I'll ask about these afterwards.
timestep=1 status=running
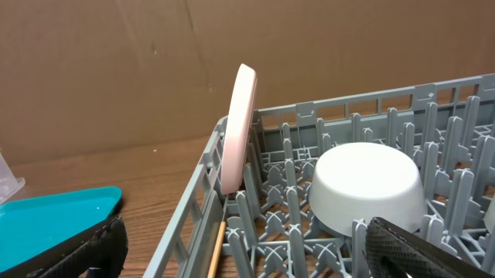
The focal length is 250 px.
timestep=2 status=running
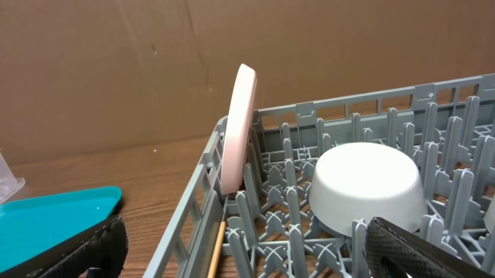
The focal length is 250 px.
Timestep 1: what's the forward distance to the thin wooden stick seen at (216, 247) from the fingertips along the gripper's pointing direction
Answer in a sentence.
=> Measured along the approach axis, the fingertips are short of the thin wooden stick seen at (216, 247) by 140 millimetres.
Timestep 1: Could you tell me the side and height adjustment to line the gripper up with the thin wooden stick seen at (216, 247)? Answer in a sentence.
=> Pointing the fingers straight at the thin wooden stick seen at (216, 247) calls for a shift of 34 millimetres left and 166 millimetres down.
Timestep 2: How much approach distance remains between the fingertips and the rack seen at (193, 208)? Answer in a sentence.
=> Moving straight along its axis, the tool tip reaches the level of the rack seen at (193, 208) after 141 millimetres.
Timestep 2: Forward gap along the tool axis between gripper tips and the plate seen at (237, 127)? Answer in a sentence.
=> Looking down the gripper's axis, the fingertips are behind the plate seen at (237, 127) by 178 millimetres.
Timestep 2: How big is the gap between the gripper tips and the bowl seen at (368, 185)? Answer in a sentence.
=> The bowl seen at (368, 185) sits 181 millimetres from the gripper's fingertips.
